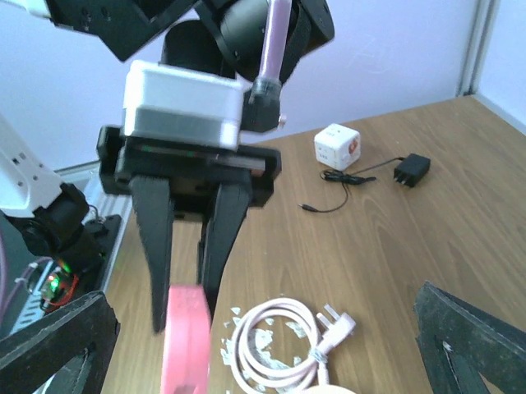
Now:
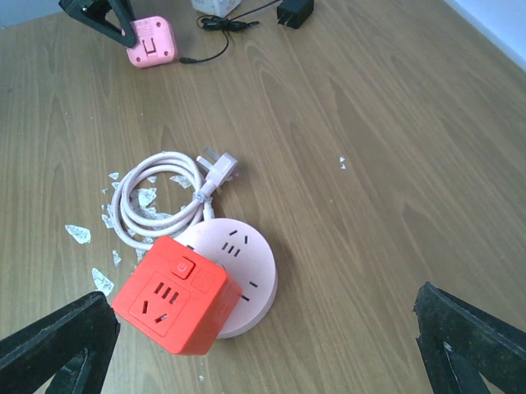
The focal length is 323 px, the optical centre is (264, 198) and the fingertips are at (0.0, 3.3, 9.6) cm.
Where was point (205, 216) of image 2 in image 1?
[320, 378]
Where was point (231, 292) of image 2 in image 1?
out of view
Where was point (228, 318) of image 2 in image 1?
out of view
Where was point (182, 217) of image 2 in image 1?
[297, 373]
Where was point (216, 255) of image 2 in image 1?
out of view
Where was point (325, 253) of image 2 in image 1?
out of view
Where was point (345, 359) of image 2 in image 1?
out of view
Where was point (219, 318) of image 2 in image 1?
out of view
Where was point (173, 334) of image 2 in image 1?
out of view
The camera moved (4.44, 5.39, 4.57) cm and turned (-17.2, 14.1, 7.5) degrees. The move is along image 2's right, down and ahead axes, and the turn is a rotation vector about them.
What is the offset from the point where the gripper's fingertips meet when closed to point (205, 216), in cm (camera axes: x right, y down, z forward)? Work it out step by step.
In image 1: (320, 378)
Lens distortion: small
Without the rotation = (320, 378) rotated by (17.2, -14.1, -7.5) degrees = (252, 262)
Disparity in x = 252 - 205 = 47 px
Pixels from centre = 252 - 264 = -12 px
Depth = (focal length · move right - pixels from centre · move ahead) / disparity = (323 · 4.44 - (-12) · 4.57) / 47 = (1434.12 - (-54.84)) / 47 = 1488.96 / 47 = 31.7 cm
Right of the camera = (x - centre x) · depth / focal length = (205 - 264) · 31.7 / 323 = -5.8 cm
Down from the camera = (y - centre y) · depth / focal length = (216 - 198) · 31.7 / 323 = 1.8 cm
Offset = (right, down, depth) - fingertips = (-5.8, 1.8, 31.7) - (0.0, 3.3, 9.6) = (-5.8, -1.5, 22.1) cm
Between the fingers? no
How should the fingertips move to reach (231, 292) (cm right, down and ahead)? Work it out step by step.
In image 1: out of view, so can't triangulate
Depth ≈ 23.3 cm
Right of the camera = (x - centre x) · depth / focal length = (231 - 264) · 23.3 / 323 = -2.4 cm
Down from the camera = (y - centre y) · depth / focal length = (292 - 198) · 23.3 / 323 = 6.8 cm
Offset = (right, down, depth) - fingertips = (-2.4, 6.8, 23.3) - (0.0, 3.3, 9.6) = (-2.4, 3.5, 13.7) cm
Between the fingers? no
